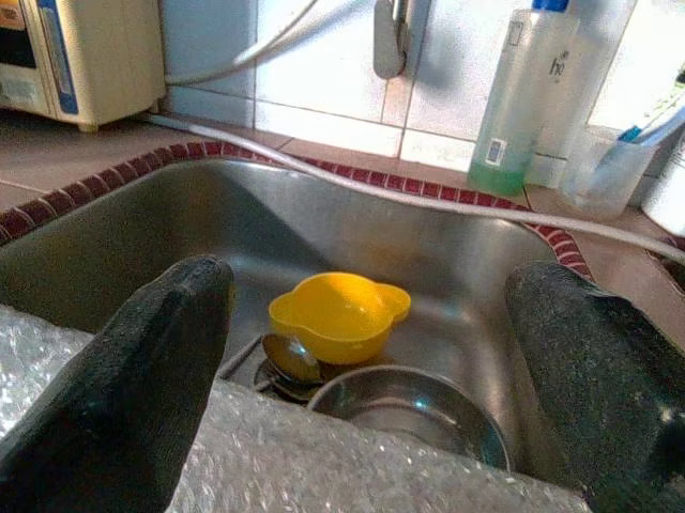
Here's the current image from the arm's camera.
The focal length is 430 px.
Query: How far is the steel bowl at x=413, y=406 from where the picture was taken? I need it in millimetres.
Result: 390 millimeters.
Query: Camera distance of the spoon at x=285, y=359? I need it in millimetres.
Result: 416 millimeters.
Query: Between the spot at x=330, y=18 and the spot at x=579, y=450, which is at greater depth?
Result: The spot at x=330, y=18.
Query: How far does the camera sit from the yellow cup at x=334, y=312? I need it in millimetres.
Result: 442 millimeters.
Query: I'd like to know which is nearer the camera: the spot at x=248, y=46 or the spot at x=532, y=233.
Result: The spot at x=532, y=233.
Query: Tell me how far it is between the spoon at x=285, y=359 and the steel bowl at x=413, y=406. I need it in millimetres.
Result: 128 millimeters.
